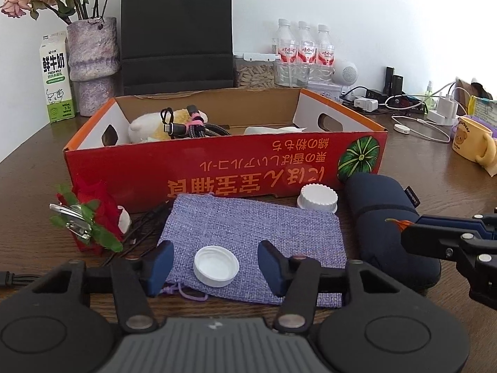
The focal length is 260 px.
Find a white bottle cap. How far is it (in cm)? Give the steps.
Location: (215, 265)
Edges: (196, 253), (233, 278)
Apparent span = √((233 − 196)² + (278 − 253)²) = 45 px
Actual span ≈ 3.0 cm
Depth = focal length × actual span / apparent span = 260 × 3.0 / 45 = 17.3 cm
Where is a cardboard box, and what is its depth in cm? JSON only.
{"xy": [339, 142], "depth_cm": 23.4}
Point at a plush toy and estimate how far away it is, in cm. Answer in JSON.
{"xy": [145, 128], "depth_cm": 34.1}
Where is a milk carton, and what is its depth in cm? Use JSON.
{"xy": [56, 87], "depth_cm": 53.9}
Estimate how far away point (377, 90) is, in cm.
71.8
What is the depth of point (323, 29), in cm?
60.4
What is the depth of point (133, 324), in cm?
5.7
